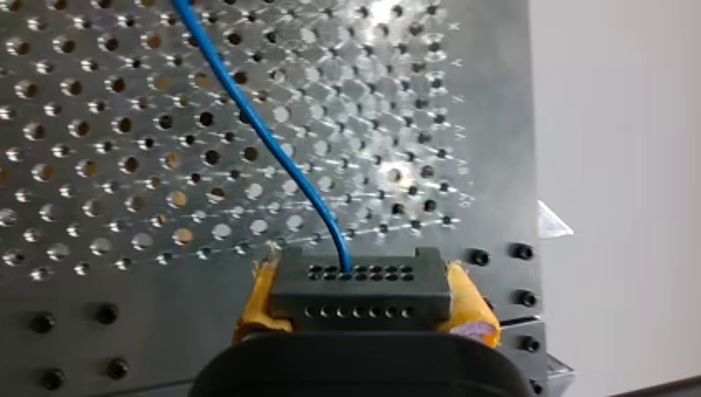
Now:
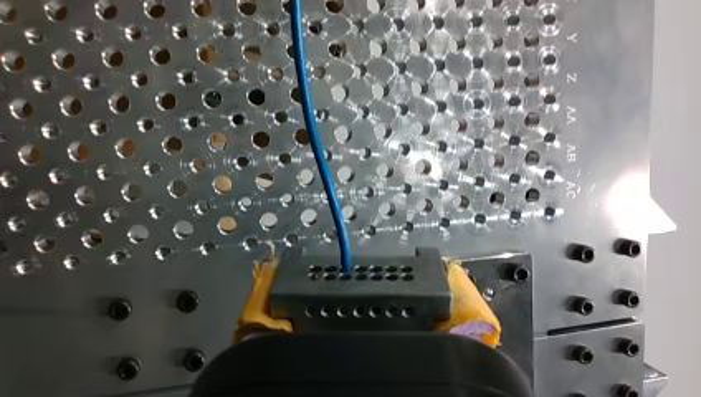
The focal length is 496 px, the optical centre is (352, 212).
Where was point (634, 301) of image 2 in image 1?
[531, 301]
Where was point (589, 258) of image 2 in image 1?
[485, 262]
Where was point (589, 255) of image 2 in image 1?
[484, 259]
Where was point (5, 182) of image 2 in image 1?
out of view
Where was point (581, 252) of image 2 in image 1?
[476, 256]
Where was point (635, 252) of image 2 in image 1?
[528, 255]
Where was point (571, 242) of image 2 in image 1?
[467, 247]
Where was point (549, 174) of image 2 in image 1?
[444, 186]
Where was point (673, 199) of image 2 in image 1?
[568, 206]
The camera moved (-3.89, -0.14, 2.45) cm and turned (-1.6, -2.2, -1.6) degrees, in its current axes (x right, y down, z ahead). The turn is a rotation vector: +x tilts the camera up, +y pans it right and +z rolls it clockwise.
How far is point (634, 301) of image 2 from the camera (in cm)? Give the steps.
Match in image 1: (531, 301)
Lens distortion: small
Without the rotation = (531, 301) rotated by (1.6, 2.2, 1.6) degrees = (550, 293)
Shift in x = 550 - 634 = -84 px
Pixels from centre = 550 - 352 = 198 px
Depth = (focal length * move right - pixels from centre * move ahead) / shift = (496 * (-3.89) - 198 * 2.45) / (-84) = (-1929.44 - 485.1) / (-84) = -2414.54 / (-84) = 28.7 cm
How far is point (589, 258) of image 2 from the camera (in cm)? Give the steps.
Match in image 1: (485, 262)
Lens distortion: small
Without the rotation = (485, 262) rotated by (1.6, 2.2, 1.6) degrees = (504, 253)
Shift in x = 504 - 589 = -85 px
Pixels from centre = 504 - 352 = 152 px
Depth = (focal length * move right - pixels from centre * move ahead) / shift = (496 * (-3.89) - 152 * 2.45) / (-85) = (-1929.44 - 372.4) / (-85) = -2301.84 / (-85) = 27.1 cm
